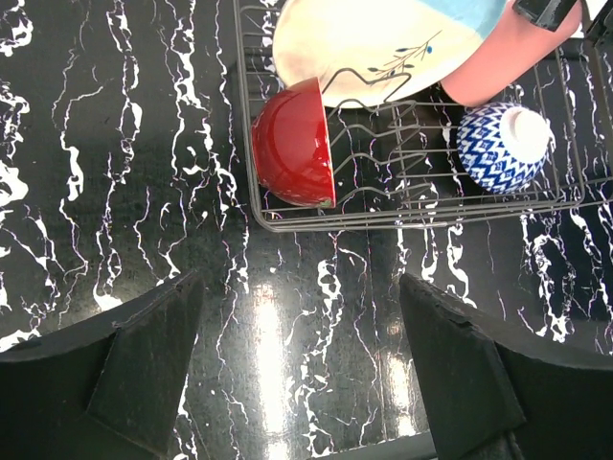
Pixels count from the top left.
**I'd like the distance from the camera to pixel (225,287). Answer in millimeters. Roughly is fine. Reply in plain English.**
Pixel (225,287) sits about 378 millimeters away.

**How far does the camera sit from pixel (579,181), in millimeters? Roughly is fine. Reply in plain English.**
Somewhere near 532 millimeters.

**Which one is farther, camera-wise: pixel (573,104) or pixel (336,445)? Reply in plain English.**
Pixel (573,104) is further away.

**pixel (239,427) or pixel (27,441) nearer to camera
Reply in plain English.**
Pixel (27,441).

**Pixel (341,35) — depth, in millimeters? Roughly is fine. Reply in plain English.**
It's 328 millimeters away.

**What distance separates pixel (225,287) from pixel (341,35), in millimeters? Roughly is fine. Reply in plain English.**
~260 millimeters

